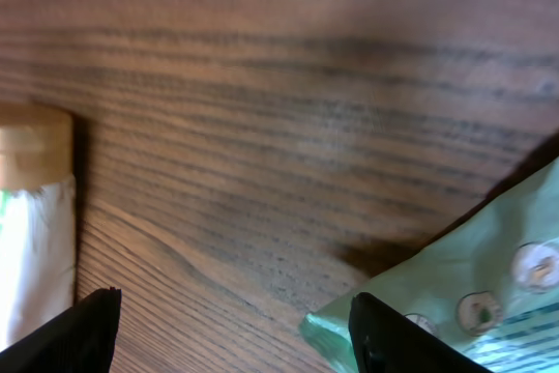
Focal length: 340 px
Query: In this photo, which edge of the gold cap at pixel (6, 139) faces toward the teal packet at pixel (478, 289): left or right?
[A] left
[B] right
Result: [B] right
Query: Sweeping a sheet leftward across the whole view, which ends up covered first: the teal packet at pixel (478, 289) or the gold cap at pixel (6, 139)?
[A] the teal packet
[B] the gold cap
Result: [A] the teal packet
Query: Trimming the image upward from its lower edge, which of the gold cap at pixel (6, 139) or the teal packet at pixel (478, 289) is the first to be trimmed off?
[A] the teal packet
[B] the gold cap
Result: [A] the teal packet
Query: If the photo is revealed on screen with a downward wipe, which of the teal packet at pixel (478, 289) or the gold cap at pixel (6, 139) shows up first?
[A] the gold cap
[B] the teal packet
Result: [A] the gold cap
